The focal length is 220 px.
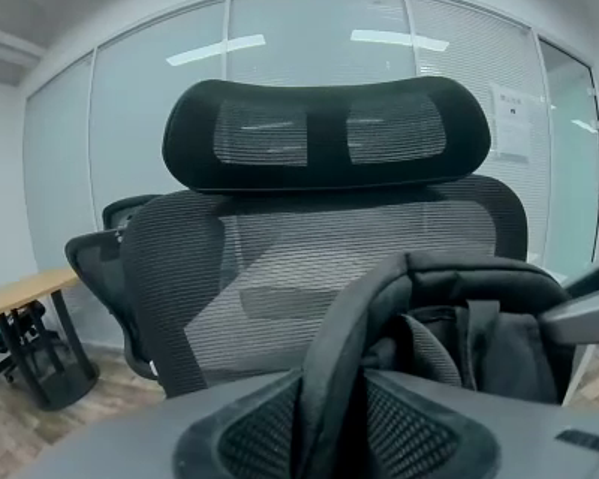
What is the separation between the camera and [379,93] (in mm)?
256

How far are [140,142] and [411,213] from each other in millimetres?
1568

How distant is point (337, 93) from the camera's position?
0.275 meters

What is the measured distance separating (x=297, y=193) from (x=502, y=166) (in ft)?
4.983

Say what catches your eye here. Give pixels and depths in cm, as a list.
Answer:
- strap [334, 398]: 8.0 cm

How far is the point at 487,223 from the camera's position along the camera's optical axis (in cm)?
24.7

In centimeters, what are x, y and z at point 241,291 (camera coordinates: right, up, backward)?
(-6.5, -5.7, -24.9)

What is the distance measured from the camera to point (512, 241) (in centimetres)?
23.0

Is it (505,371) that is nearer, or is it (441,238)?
(505,371)

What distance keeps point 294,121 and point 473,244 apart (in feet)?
0.916

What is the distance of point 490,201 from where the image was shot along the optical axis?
0.245m

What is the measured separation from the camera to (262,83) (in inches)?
43.73

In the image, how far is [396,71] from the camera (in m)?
1.030

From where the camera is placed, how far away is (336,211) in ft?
0.857

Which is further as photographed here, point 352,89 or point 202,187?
point 352,89

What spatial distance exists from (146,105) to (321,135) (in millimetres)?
1508

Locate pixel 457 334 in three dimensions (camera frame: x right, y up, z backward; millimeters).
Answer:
(98, -59, -113)
